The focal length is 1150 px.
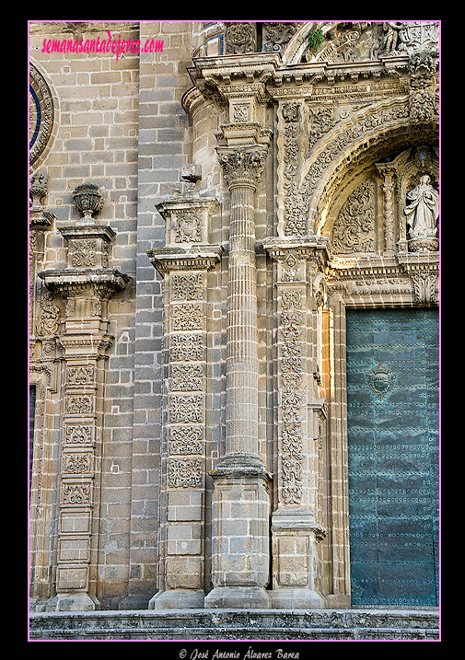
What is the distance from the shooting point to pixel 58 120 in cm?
1712

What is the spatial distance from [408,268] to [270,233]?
207 cm

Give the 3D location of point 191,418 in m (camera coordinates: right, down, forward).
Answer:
(-0.53, 1.13, 14.59)

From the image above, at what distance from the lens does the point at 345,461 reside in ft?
50.3

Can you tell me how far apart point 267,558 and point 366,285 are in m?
4.25

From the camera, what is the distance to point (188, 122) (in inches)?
646

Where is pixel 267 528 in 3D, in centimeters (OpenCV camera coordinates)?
(42, 241, 1387)

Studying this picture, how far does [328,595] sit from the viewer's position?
14738 millimetres

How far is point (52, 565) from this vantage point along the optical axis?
1538 centimetres

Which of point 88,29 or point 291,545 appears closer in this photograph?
point 291,545

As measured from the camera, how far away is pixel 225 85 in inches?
604

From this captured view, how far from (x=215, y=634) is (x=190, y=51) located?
28.7 feet

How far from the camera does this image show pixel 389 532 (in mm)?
15175

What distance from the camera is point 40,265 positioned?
16551 mm

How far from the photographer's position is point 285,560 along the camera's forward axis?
13.8 meters

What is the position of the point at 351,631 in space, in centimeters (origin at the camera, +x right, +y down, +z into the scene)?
(118, 301, 1140)

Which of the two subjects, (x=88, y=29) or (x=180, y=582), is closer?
(x=180, y=582)

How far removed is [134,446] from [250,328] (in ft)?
7.67

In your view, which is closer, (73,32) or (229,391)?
(229,391)

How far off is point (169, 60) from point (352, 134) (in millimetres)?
3177

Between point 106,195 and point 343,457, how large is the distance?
16.9 ft
